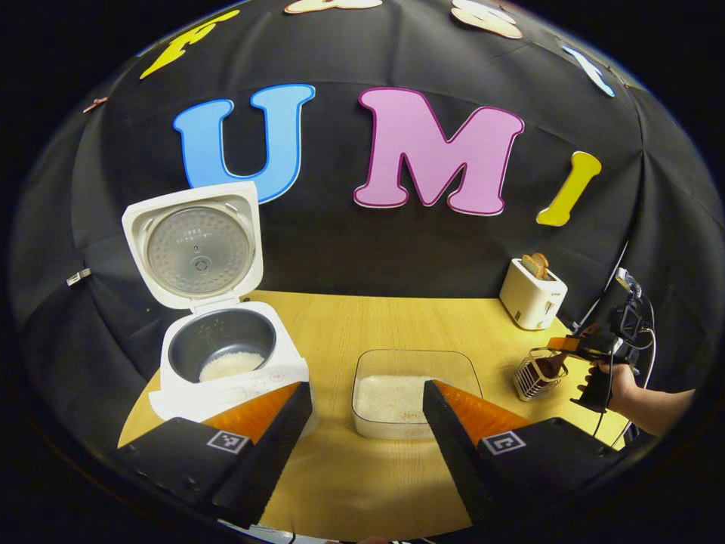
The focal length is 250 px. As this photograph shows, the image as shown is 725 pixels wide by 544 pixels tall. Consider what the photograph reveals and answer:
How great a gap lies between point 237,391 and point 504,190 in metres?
0.653

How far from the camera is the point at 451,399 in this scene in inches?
4.39

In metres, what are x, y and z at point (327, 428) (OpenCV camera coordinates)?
(-0.065, 0.312, 0.342)

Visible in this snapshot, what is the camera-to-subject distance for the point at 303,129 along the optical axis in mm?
389

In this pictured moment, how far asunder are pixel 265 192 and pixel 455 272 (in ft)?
1.776

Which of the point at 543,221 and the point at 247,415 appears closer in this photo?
the point at 247,415

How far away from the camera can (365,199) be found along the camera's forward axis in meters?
0.495

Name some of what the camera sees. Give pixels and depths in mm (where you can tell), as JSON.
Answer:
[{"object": "clear container", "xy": [411, 388]}, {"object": "white toaster", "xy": [532, 294], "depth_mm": 536}, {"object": "wire chopstick holder", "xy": [538, 373]}, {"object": "white rice cooker", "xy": [226, 362], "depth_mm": 413}]

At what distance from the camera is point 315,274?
652 millimetres

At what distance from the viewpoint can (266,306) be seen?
45.6 cm

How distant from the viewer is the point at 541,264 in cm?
56.1

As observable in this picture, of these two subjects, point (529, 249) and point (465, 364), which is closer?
point (465, 364)

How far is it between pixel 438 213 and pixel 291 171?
0.339m

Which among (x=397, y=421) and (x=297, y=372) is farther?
(x=397, y=421)

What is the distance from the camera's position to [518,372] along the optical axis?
408mm

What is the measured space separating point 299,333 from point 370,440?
35.4cm

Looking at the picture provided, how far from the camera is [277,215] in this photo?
520 millimetres

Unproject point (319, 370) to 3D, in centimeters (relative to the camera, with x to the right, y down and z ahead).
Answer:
(-9.4, 24.3, 48.2)
